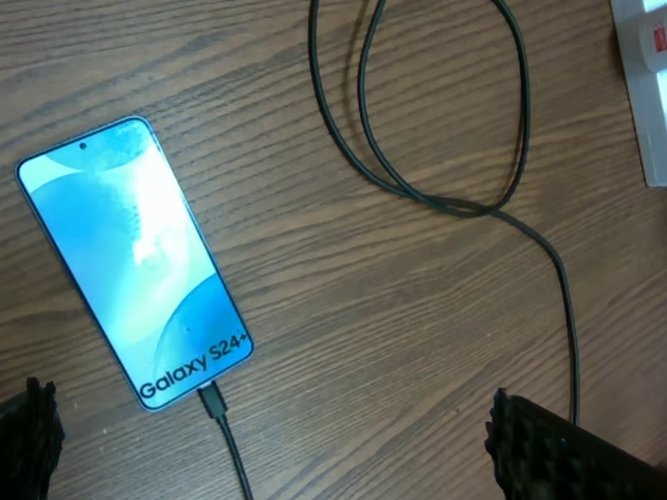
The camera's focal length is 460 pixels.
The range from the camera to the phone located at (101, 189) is 249 millimetres.
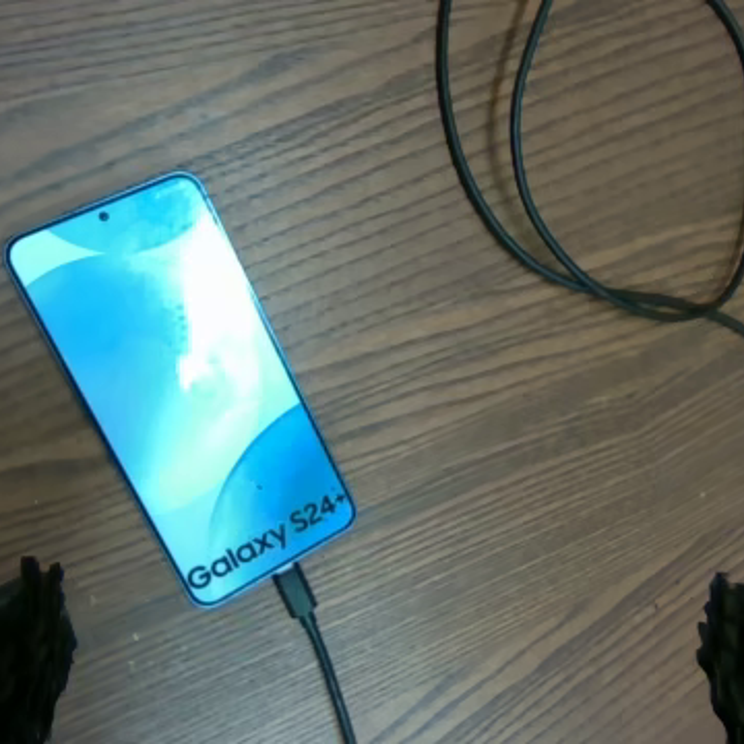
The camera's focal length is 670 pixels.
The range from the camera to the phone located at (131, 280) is 249 millimetres.
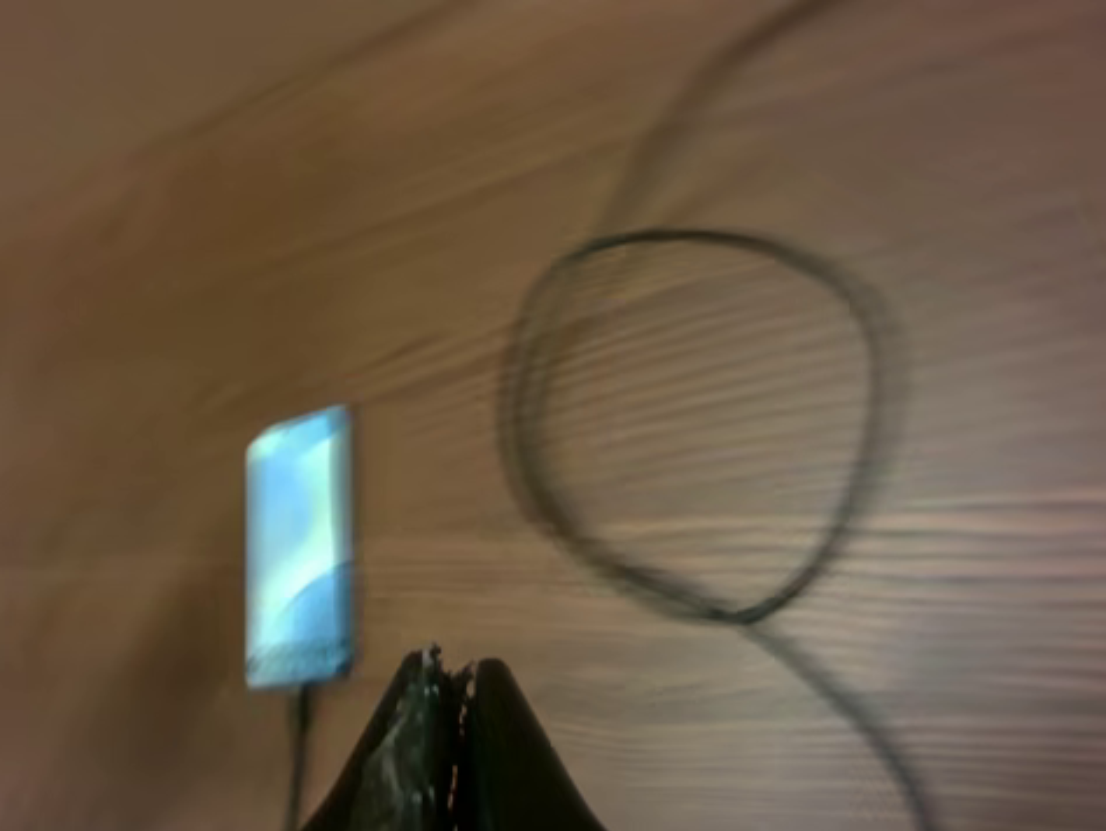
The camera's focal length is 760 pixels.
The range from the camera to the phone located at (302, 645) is 432 millimetres.
